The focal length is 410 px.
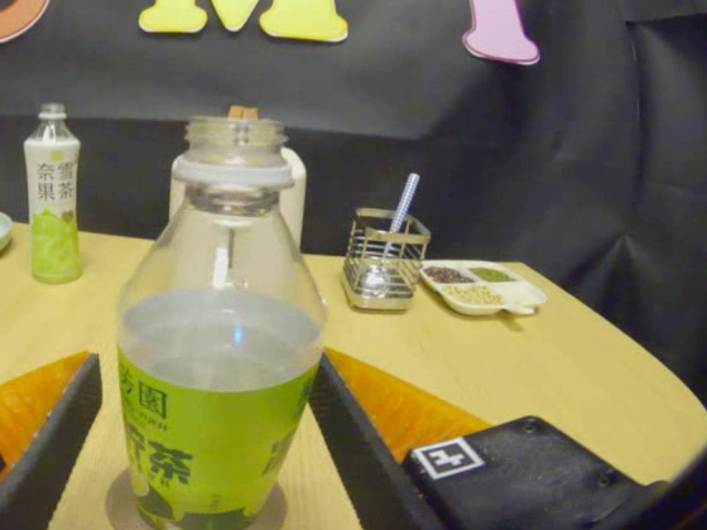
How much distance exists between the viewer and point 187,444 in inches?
4.35

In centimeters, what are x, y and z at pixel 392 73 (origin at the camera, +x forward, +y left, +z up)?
(57.4, -8.1, 33.0)

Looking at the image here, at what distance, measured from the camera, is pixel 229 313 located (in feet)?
0.352

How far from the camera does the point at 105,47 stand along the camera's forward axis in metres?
0.439

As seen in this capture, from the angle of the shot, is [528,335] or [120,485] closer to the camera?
[120,485]

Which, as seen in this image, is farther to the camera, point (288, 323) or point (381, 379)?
point (381, 379)

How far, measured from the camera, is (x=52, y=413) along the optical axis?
0.087 m

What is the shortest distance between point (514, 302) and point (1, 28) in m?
0.901

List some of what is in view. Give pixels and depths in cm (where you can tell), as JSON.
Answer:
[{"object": "white container", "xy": [293, 192]}, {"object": "uncapped clear bottle", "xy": [219, 393]}, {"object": "wire holder", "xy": [385, 258]}, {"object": "white snack dish", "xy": [484, 289], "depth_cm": 49.6}]

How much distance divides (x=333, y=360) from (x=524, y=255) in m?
0.701

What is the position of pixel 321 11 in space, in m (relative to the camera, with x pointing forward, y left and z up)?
(0.514, 0.016, 0.438)

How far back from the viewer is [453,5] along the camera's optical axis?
559 mm

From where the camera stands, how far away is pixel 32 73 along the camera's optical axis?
16.31 inches

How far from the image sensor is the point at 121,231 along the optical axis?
55.0 centimetres

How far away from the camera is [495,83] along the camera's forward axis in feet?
2.042

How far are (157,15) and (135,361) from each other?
612mm

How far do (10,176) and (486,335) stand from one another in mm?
730

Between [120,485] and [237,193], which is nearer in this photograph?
[237,193]
